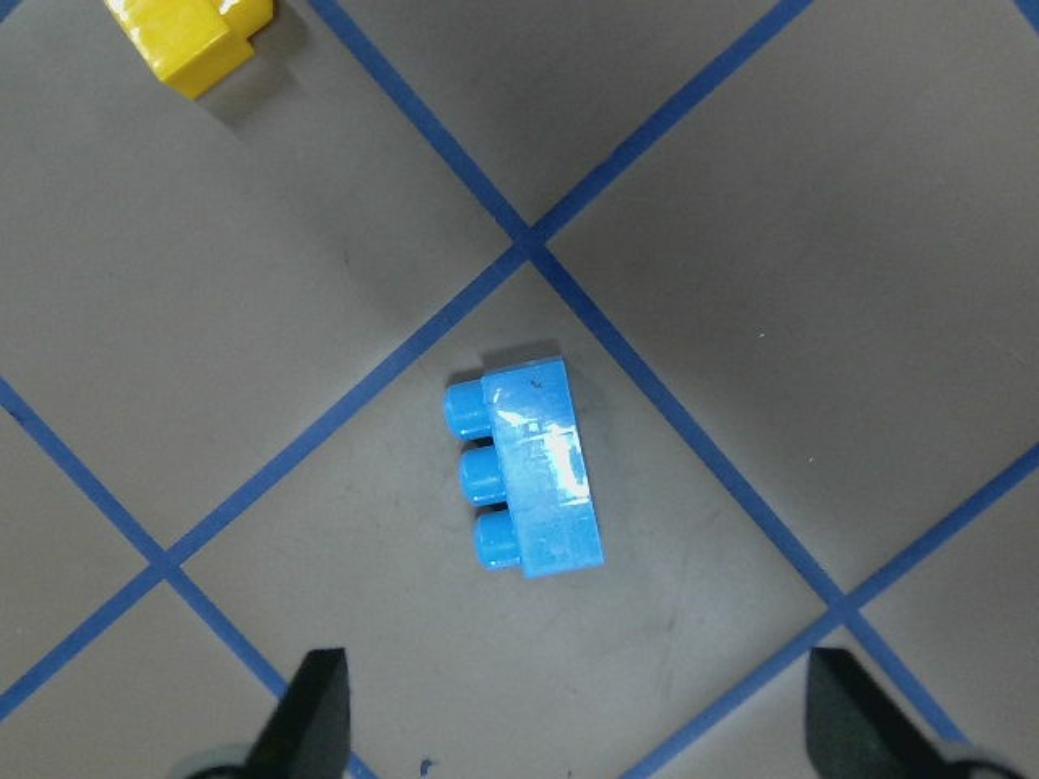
I need the width of the blue block @ [517, 406]. (Unit: inches) Number only.
2.3

Give the depth of the yellow block @ [192, 41] relative to the camera. (Unit: inches) Number only.
12.2

What would the blue block @ [517, 406] measure tip to tip? (Unit: inches) Number only.
3.6

